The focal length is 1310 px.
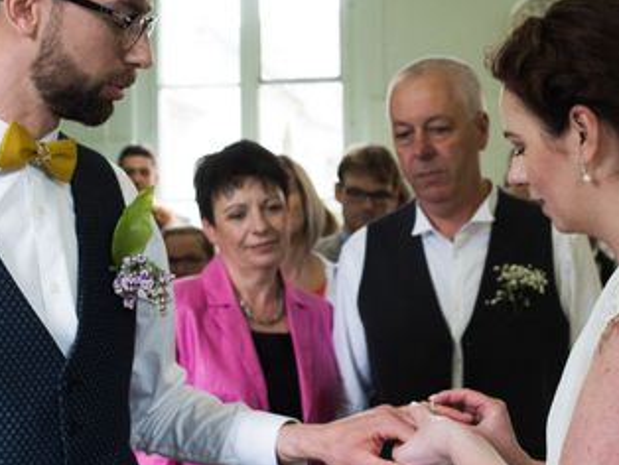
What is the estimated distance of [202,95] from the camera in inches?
337

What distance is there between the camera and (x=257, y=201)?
3101 millimetres

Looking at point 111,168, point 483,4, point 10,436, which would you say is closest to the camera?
point 10,436

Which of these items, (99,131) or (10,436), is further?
(99,131)

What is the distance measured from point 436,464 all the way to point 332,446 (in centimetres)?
22

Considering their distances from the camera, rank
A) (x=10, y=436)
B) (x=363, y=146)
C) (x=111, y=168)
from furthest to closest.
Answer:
(x=363, y=146) → (x=111, y=168) → (x=10, y=436)

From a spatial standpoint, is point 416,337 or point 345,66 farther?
point 345,66

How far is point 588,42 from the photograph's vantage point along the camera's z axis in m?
1.63

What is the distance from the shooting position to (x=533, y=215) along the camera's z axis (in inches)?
119

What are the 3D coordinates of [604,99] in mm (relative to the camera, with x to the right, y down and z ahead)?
(367, -166, 1621)

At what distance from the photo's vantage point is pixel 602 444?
1469 millimetres

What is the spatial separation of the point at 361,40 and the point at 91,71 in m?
6.54

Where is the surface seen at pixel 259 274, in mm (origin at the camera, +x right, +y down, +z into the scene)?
(-118, 100, 3095)

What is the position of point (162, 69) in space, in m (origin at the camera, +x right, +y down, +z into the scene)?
(-0.95, -1.06, 8.59)

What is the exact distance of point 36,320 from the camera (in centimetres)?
166

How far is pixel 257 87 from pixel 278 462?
657 cm

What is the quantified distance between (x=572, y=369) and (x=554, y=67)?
1.26 feet

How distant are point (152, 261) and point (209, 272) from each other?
1.27 metres

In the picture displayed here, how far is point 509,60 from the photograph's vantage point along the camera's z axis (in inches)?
67.0

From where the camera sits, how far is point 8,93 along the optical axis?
5.73 feet

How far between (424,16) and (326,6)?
688mm

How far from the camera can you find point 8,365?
5.33 feet

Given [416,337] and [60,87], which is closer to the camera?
[60,87]
